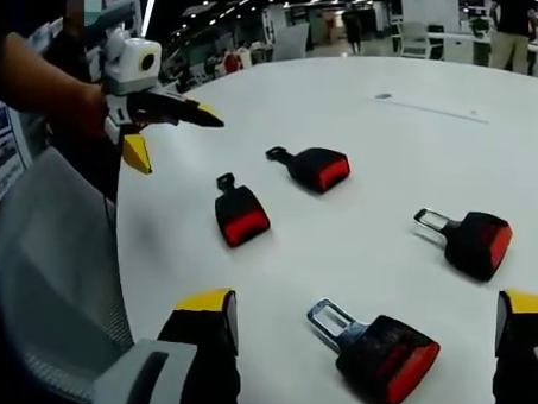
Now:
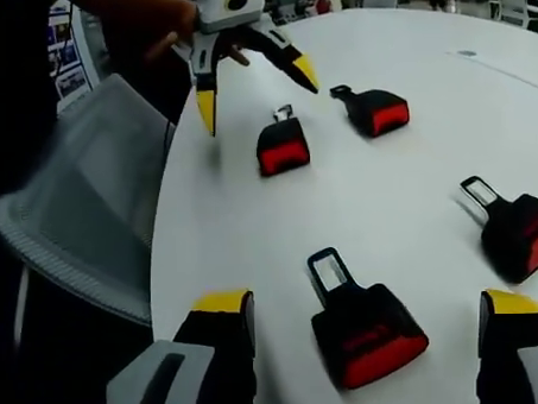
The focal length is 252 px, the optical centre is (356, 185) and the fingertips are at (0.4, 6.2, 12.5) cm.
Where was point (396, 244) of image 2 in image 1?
[377, 281]
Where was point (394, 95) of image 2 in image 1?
[332, 151]
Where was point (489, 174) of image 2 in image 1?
[434, 203]
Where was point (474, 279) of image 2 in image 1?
[452, 290]
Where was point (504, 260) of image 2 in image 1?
[471, 268]
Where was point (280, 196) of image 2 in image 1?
[254, 263]
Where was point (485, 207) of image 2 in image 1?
[440, 231]
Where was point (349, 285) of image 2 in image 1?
[354, 326]
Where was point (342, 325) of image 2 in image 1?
[365, 357]
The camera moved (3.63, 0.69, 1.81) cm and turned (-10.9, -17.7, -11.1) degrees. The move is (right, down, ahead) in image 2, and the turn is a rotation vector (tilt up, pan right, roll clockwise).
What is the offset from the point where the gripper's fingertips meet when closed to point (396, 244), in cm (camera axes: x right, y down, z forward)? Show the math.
Match in image 1: (377, 281)
Lens distortion: small
With the camera's turn undone = (377, 281) rotated by (10.9, 17.7, 11.1) degrees = (441, 243)
Parallax in x = 441 − 396 = 45 px
Pixels from centre = 441 − 356 = 85 px
Depth = (focal length × move right − pixels from centre × move ahead) ÷ parallax = (252 × 3.63 − 85 × 1.81) ÷ 45 = (914.76 − 153.85) ÷ 45 = 760.91 ÷ 45 = 16.9 cm
Right of the camera = (x − centre x) × depth ÷ focal length = (396 − 356) × 16.9 ÷ 252 = 2.7 cm
Down from the camera = (y − centre y) × depth ÷ focal length = (244 − 185) × 16.9 ÷ 252 = 4.0 cm
From the fingertips = (right, down, depth) − fingertips = (2.7, 4.0, 16.9) − (0.4, 6.2, 12.5) = (2.3, -2.2, 4.4) cm
If I closed now, would that point be between the fingertips? no
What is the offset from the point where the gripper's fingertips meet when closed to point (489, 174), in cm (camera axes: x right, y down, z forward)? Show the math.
Match in image 1: (434, 203)
Lens distortion: too large to triangulate
Depth by eye ≈ 20.8 cm
Right of the camera ≈ 12.2 cm
Down from the camera ≈ -1.0 cm
From the fingertips = (right, down, depth) − fingertips = (12.2, -1.0, 20.8) − (0.4, 6.2, 12.5) = (11.8, -7.2, 8.3) cm
If I closed now, would that point be between the fingertips? no
